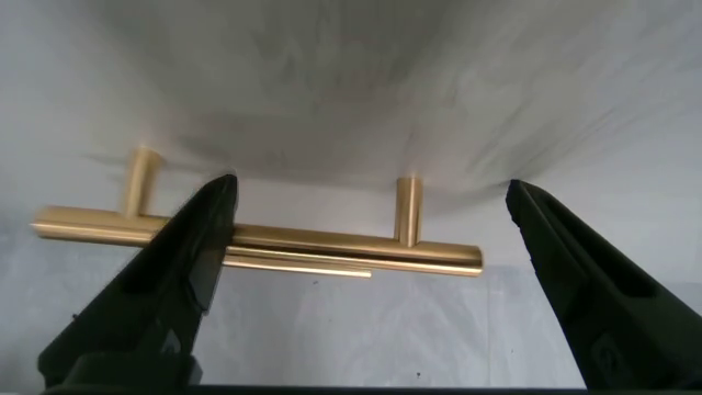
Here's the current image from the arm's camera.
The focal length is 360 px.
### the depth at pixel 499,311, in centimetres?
52

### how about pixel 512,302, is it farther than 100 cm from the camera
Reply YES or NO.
NO

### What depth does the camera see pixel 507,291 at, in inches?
21

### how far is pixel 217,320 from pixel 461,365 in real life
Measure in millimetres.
348

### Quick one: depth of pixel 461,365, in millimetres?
505

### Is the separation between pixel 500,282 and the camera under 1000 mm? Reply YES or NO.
YES

